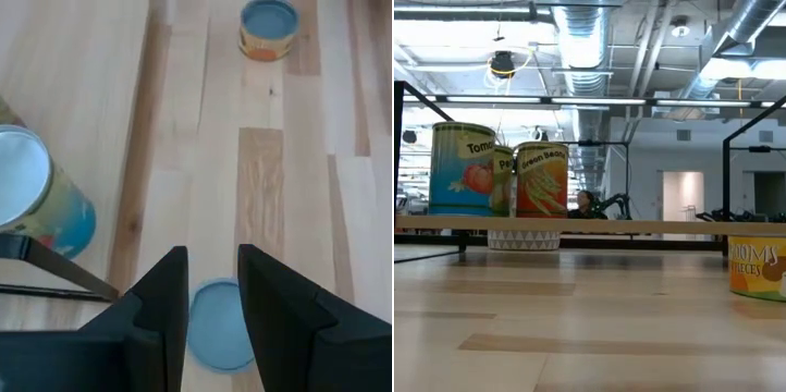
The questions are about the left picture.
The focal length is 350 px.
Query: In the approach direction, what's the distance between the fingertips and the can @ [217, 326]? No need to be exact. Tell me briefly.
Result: For the fingertips to be even with the can @ [217, 326], the arm must advance 11 cm.
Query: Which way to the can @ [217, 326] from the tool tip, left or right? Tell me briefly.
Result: The side of the gripper that the can @ [217, 326] is on is the right.
